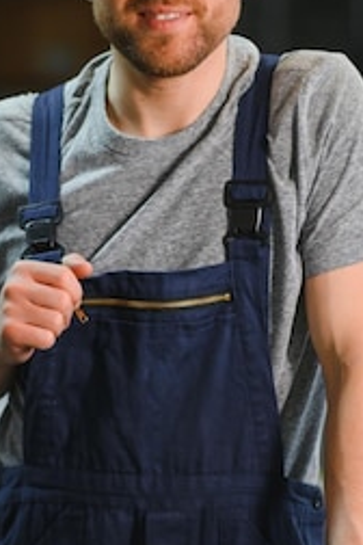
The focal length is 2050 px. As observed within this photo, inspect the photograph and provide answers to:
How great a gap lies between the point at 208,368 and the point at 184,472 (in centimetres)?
11

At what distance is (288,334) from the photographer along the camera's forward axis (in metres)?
2.25

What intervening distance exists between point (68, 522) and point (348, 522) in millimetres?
309

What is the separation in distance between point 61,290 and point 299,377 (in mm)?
455

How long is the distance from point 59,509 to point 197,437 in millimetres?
175

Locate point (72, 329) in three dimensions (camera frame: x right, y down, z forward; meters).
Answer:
(-0.12, 0.06, 2.25)

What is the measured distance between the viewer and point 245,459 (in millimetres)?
2183

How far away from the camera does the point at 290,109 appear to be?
7.38 ft

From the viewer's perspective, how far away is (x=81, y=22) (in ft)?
43.4

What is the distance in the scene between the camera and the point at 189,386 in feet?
7.22

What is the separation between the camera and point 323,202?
2220 millimetres

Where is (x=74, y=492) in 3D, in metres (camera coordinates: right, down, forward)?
(-0.12, 0.24, 2.22)

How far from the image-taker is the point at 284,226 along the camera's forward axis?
2211mm

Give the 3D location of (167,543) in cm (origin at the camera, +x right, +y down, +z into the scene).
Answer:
(-1, 29, 217)

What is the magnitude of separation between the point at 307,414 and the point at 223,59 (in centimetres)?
41

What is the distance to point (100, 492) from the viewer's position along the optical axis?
2.21 metres

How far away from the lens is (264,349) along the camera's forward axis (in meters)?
2.19

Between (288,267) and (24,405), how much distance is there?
1.09 feet
